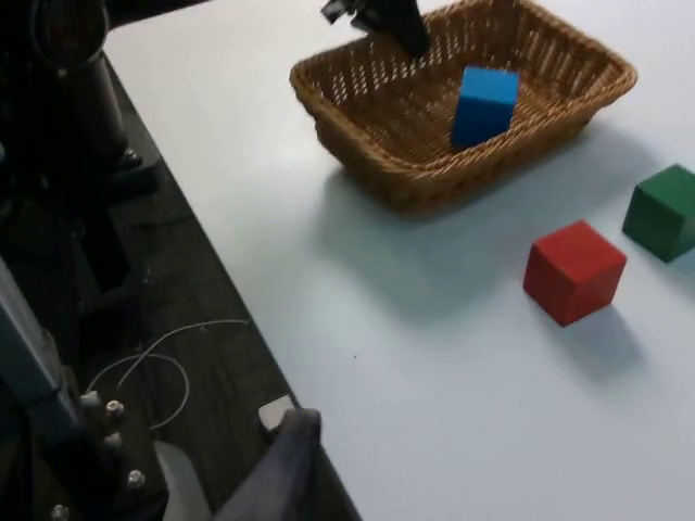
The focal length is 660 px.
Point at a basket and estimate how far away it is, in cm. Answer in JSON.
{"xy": [382, 105], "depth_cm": 69.1}
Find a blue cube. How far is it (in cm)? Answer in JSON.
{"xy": [489, 92], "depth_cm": 60.6}
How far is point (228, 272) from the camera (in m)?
0.558
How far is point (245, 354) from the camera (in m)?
1.417
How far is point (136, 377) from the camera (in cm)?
138.8
